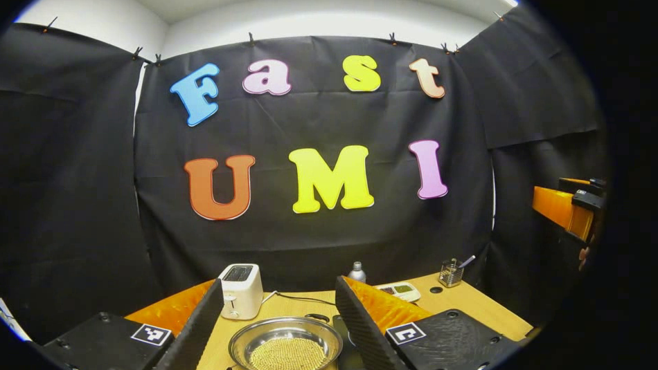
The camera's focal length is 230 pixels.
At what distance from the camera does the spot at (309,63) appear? 94.4 centimeters
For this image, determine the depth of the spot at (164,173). 78.1 centimeters
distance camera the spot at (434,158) 93.5 centimeters
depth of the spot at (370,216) 90.4 centimeters
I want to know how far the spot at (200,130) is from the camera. 83.3 centimeters
